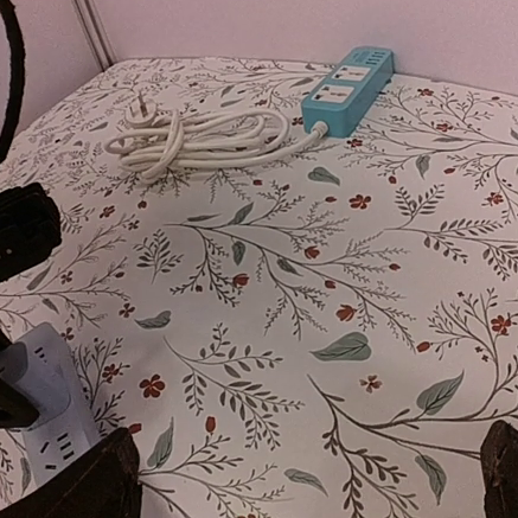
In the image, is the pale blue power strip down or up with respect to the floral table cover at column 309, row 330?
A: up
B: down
A

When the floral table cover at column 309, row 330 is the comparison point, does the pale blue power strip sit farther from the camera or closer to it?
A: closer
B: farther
B

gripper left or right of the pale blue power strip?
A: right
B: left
B

